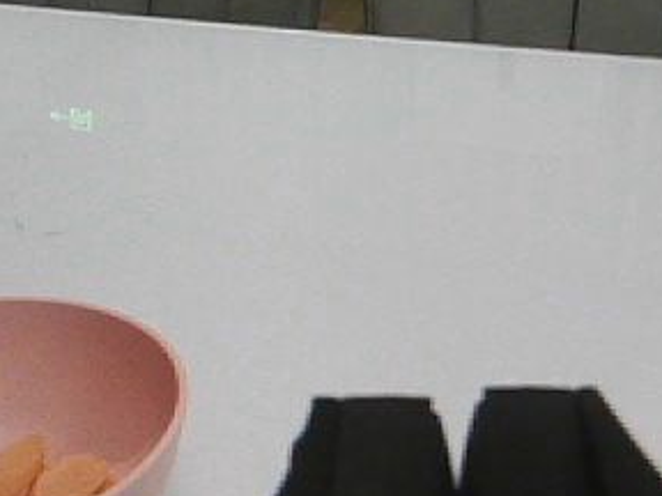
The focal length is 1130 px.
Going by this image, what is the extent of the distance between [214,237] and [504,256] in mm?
148

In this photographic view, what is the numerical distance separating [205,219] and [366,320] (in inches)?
5.13

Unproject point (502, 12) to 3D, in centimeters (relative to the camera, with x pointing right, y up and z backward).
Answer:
(19.7, 27.2, -128.0)

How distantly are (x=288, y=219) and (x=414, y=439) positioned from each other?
49.9cm

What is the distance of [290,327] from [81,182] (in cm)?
19.5

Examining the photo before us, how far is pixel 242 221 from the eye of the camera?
601 millimetres

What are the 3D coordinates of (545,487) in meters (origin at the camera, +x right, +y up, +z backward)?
(0.019, -0.021, -0.100)

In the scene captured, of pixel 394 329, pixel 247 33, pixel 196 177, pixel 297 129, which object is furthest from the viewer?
pixel 247 33

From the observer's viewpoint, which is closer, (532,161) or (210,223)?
(210,223)

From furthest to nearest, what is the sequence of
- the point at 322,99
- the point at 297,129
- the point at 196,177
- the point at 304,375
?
the point at 322,99
the point at 297,129
the point at 196,177
the point at 304,375

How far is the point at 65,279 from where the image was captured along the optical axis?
547mm

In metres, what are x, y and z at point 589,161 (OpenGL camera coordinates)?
(0.158, 0.052, -0.679)

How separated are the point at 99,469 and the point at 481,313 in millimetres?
201

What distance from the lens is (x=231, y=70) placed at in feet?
2.694

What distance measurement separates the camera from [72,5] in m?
1.414

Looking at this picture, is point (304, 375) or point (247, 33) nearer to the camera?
point (304, 375)

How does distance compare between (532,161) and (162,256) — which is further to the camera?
(532,161)

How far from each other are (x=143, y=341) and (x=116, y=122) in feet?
1.178

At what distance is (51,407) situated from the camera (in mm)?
409

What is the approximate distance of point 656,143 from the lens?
0.706 metres

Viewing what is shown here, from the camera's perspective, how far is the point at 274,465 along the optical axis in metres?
0.421

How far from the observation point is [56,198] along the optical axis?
0.625m

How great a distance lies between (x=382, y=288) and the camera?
54.0 cm
